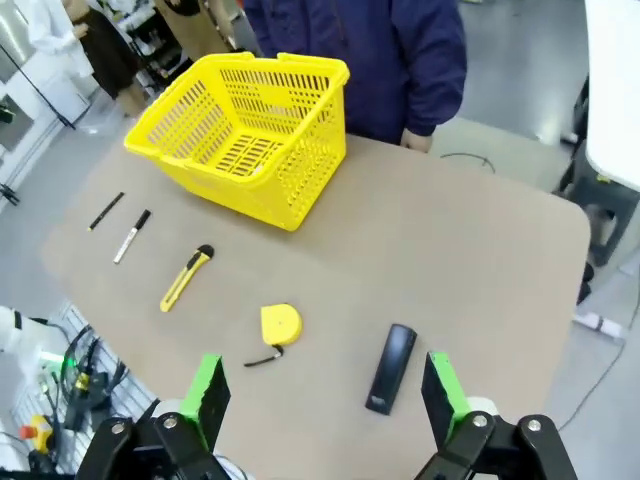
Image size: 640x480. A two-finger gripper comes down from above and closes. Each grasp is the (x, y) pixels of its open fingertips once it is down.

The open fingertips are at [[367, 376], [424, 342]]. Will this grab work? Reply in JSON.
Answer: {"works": true}

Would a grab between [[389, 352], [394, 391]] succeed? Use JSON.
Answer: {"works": false, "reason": "too_narrow"}

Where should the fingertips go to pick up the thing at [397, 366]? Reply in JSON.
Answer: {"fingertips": [[372, 365], [411, 377]]}

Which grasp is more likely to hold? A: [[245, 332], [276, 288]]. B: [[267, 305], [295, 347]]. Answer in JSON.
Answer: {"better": "B", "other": "slips"}

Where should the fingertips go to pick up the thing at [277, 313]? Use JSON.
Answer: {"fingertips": [[266, 351], [301, 307]]}

